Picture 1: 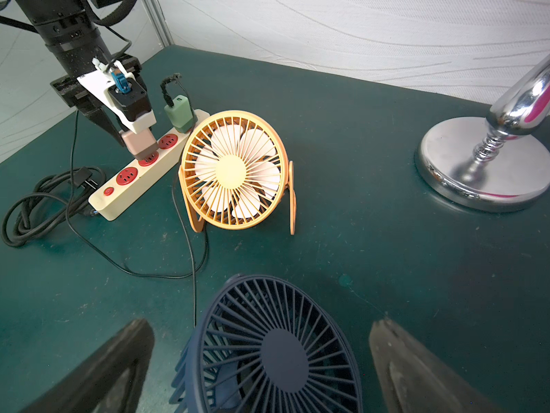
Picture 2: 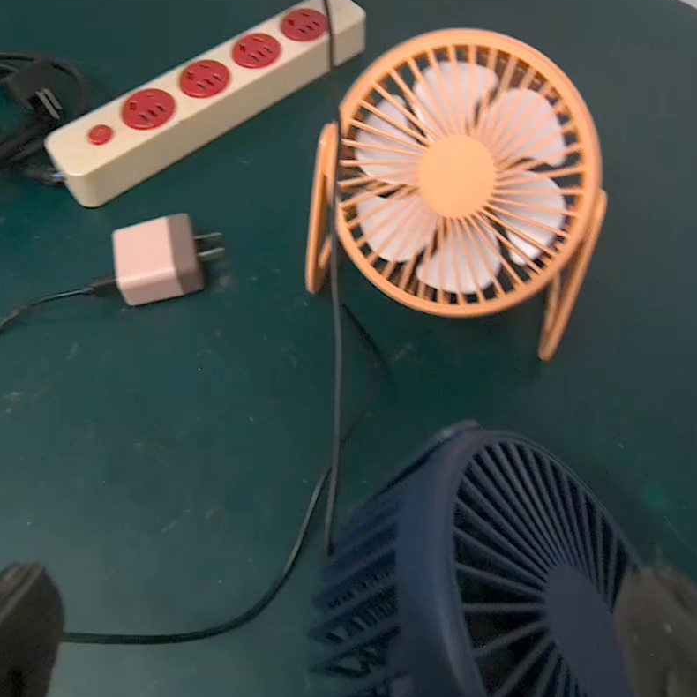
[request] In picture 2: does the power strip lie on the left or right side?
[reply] left
